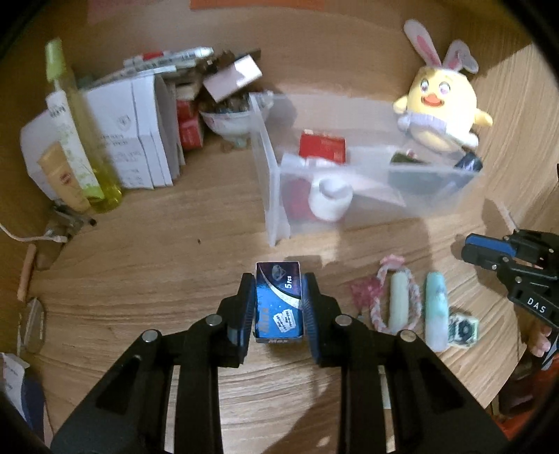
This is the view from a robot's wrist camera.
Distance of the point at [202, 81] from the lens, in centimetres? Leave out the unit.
21.9
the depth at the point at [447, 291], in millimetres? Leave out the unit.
150
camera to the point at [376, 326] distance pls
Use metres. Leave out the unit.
0.132
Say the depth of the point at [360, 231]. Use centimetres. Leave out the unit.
19.5
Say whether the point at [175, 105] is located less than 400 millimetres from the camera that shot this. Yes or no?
Yes.
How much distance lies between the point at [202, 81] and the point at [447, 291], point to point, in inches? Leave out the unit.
14.4
